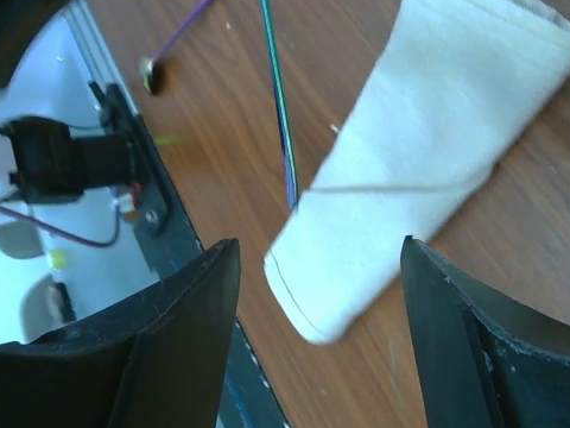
Prompt: Tell the distance of the fingers tips to the cloth @ (476, 55). [inches] A rough figure will do.
Response: 5 inches

